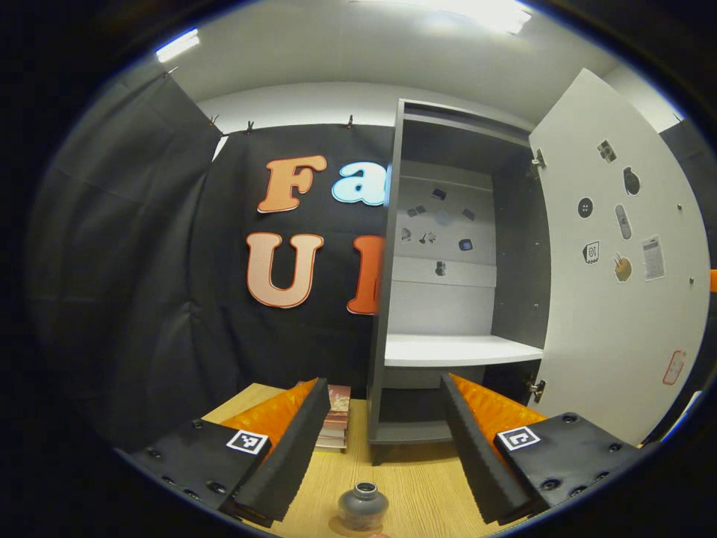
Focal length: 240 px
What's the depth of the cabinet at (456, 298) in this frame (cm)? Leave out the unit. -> 65.4
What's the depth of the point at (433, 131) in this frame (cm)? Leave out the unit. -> 48.0
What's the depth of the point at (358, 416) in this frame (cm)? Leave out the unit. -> 63.8
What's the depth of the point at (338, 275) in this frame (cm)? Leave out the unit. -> 84.1
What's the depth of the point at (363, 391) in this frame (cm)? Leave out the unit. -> 78.4
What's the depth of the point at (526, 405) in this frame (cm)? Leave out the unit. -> 35.1
